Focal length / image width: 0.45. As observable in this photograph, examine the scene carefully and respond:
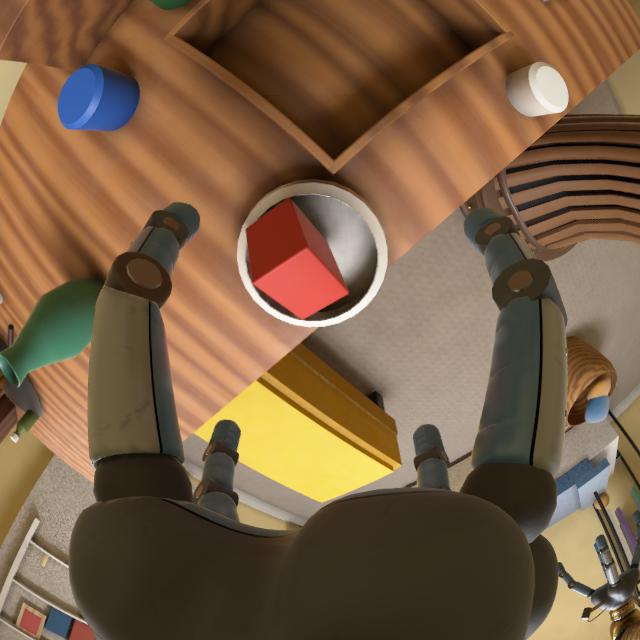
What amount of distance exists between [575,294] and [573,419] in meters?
0.773

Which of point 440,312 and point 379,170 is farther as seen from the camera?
point 440,312

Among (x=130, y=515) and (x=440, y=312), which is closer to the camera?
(x=130, y=515)

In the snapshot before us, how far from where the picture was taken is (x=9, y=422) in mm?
493

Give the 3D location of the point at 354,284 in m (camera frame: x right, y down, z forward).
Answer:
(0.037, -0.038, 0.304)

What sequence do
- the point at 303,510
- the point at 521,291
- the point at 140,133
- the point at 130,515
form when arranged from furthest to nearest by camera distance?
the point at 303,510, the point at 140,133, the point at 521,291, the point at 130,515

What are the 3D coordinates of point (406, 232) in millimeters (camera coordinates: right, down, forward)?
(89, -90, 279)

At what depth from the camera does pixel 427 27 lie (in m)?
0.164

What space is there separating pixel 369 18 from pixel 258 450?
1235mm

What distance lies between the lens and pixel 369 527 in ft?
0.086

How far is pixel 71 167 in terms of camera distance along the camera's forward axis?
0.778 ft

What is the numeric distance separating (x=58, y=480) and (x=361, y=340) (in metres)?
1.979

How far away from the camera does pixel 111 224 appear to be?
0.278m

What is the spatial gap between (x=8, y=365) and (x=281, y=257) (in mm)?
323

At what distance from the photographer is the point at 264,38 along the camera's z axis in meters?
0.180

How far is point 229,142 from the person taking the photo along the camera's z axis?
23.9 centimetres

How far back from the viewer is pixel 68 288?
0.249 m

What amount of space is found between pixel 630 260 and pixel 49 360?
245.4cm

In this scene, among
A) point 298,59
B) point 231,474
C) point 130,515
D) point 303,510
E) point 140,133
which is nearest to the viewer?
point 130,515

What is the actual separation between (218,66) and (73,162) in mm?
254

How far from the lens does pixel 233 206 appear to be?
27.2 cm

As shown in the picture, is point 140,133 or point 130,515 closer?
point 130,515

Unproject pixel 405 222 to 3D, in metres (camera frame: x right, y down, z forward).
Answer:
(0.087, -0.099, 0.274)
